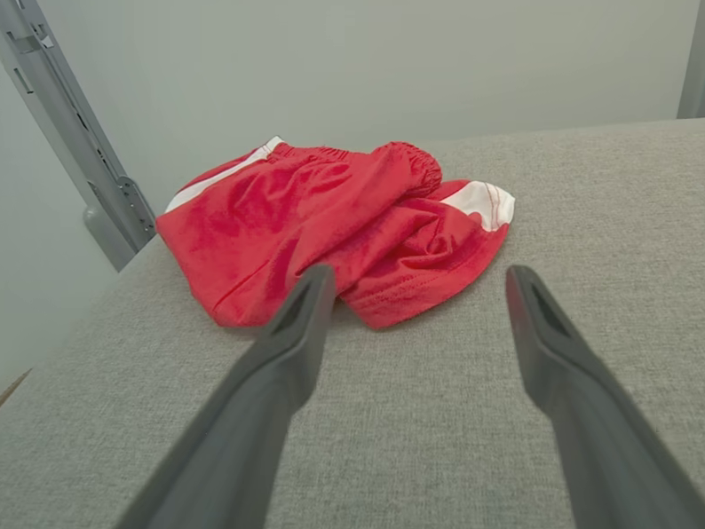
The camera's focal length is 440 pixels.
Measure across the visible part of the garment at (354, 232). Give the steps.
True size ≈ 20.8 cm
Edges: (158, 230), (505, 235)
Apparent size = √((505 - 158)² + (235 - 230)²) = 347 px
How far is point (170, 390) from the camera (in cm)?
21.5
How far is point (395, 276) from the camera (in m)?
0.21
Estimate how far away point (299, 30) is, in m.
0.64
